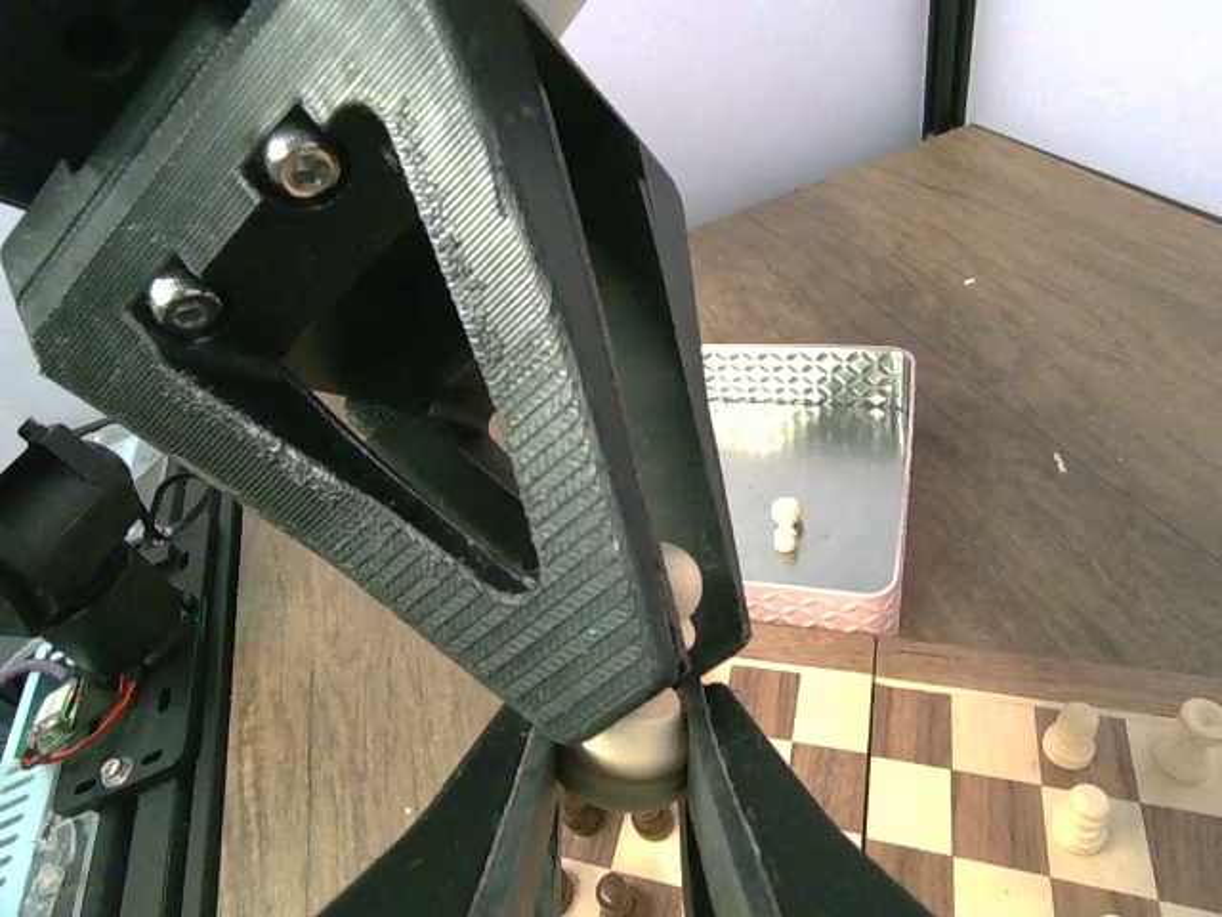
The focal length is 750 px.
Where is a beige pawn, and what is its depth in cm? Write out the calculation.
Position in the image: (1072, 736)
Endpoints: (1055, 724), (1095, 750)
Size in the image = √((1095 - 1055)² + (750 - 724)²) = 48 px
Real size ≈ 1.7 cm
Distance from the camera = focal length · real size / size in the image = 750 · 1.7 / 48 = 26.6 cm
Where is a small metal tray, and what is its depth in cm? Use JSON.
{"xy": [812, 421], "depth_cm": 45.6}
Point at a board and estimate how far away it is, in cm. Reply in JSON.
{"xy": [909, 736], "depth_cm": 28.7}
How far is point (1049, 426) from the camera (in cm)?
41.6
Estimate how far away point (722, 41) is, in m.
0.653
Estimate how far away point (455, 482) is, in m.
0.115
